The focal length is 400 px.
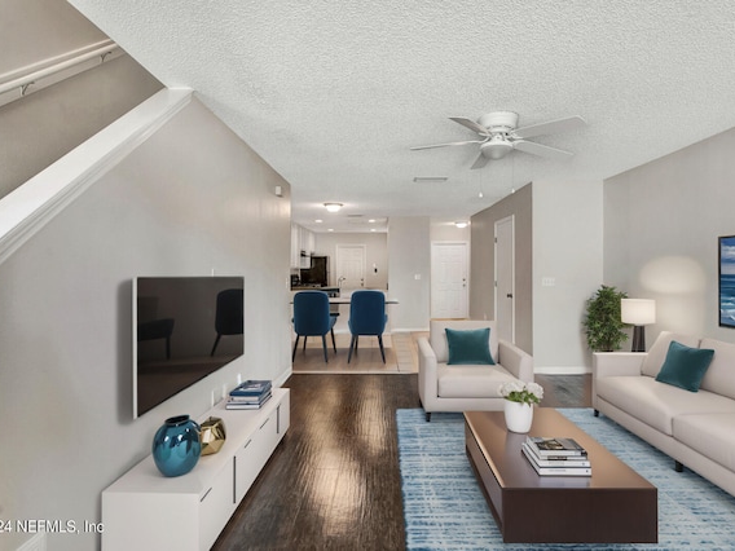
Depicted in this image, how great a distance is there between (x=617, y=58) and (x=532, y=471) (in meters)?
2.25

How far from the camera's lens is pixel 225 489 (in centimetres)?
202

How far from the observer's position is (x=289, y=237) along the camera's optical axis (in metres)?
5.26

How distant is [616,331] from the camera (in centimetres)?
461

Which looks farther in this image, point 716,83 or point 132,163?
point 716,83

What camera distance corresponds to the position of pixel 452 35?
1.96 meters

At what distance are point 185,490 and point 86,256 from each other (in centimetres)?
106

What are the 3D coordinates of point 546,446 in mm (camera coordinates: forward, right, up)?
(2058, 943, -900)

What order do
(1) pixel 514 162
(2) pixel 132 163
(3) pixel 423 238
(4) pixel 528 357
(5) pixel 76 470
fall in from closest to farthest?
(5) pixel 76 470 < (2) pixel 132 163 < (4) pixel 528 357 < (1) pixel 514 162 < (3) pixel 423 238

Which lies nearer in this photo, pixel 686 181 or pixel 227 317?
pixel 227 317

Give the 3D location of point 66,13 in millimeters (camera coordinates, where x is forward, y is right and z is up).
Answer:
(2794, -2063, 1801)

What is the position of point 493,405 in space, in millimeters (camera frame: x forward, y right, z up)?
(3472, 1116, -1146)

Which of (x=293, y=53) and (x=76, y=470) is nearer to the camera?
(x=76, y=470)

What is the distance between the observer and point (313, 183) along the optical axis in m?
5.24

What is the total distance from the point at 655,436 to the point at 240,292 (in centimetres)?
318

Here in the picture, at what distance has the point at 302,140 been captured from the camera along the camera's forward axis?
354 centimetres

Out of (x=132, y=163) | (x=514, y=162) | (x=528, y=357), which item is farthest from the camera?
(x=514, y=162)

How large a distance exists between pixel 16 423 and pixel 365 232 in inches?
408

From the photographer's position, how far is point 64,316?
5.12ft

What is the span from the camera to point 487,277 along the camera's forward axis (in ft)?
23.8

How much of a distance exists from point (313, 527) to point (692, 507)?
2107 millimetres

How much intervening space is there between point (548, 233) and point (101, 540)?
5105 mm

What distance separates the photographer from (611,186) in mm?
4908
